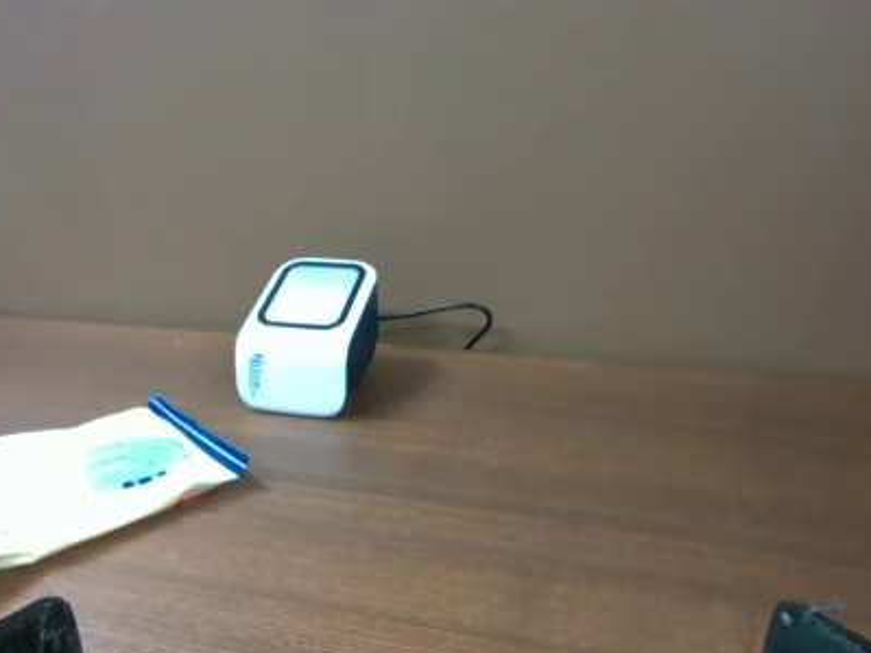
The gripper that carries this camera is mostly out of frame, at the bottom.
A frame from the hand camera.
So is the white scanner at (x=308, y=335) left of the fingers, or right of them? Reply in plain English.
Pretty sure it's left.
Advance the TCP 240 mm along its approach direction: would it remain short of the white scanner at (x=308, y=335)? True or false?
true
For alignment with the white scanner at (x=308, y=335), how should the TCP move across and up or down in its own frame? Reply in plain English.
The gripper should go 85 mm left and 119 mm down.
